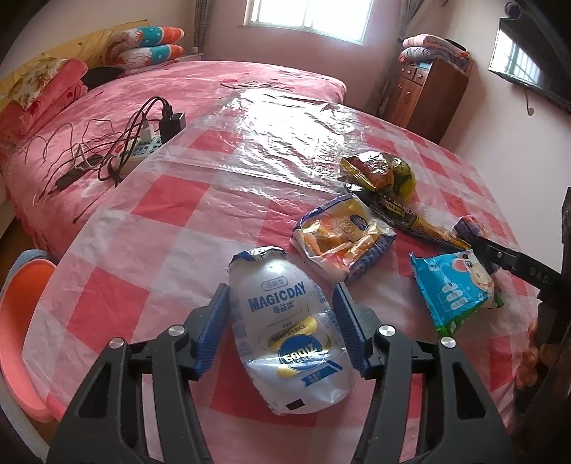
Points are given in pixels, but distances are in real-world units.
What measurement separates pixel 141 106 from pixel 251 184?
2.414ft

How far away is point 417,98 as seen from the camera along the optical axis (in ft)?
3.56

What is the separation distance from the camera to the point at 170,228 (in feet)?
0.49

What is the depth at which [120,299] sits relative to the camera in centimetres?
10.9

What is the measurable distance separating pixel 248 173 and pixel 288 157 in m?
0.06

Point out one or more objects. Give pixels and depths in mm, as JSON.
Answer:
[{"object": "yellow snack pack", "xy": [344, 239], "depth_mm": 155}, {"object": "blue cartoon wrapper", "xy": [457, 289], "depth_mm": 119}, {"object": "white MAGICDAY pouch", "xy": [286, 332], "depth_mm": 94}, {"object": "crumpled yellow-green bag", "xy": [382, 171], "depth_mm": 186}, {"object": "wooden cabinet", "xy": [425, 93], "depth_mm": 1016}, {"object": "dark coffee-stick wrapper", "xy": [403, 214], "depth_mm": 184}]

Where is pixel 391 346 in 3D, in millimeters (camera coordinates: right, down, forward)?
(38, 40, 62)

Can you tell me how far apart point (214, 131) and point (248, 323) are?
9.73 inches

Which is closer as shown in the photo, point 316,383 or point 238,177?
point 316,383

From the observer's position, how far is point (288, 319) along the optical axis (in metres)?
0.10

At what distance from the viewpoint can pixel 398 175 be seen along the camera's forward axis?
0.20 metres

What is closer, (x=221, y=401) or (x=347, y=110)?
(x=221, y=401)

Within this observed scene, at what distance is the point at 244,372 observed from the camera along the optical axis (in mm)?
99

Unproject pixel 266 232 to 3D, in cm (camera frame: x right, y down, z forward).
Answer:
(-1.2, 0.0, 16.2)

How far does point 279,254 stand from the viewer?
12.3cm

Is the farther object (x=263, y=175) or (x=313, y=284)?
(x=263, y=175)

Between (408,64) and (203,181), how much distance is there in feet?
7.13

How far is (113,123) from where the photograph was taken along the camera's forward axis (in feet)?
1.58
